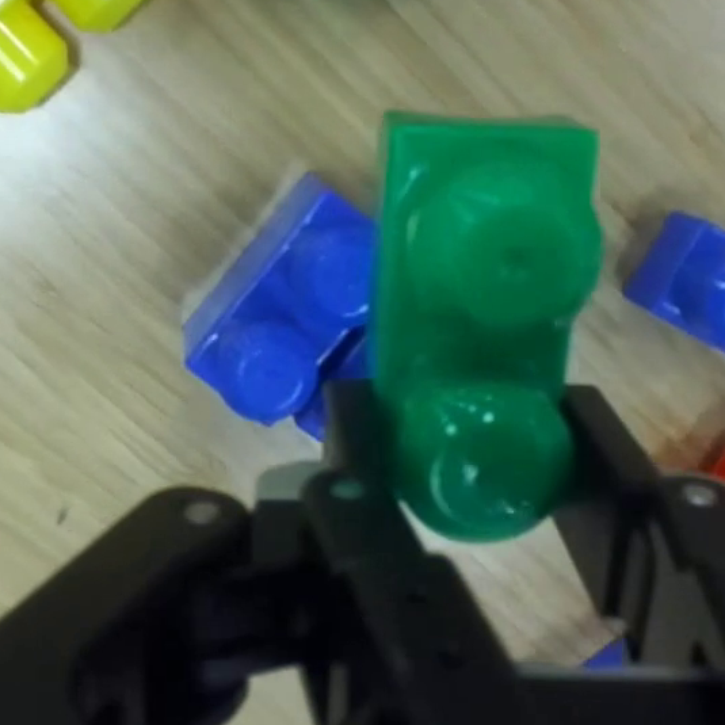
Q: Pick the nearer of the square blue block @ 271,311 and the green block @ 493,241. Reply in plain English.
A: The green block.
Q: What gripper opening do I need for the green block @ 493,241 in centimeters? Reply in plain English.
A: Around 3 centimeters across.
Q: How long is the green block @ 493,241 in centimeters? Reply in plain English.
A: close to 6 centimeters
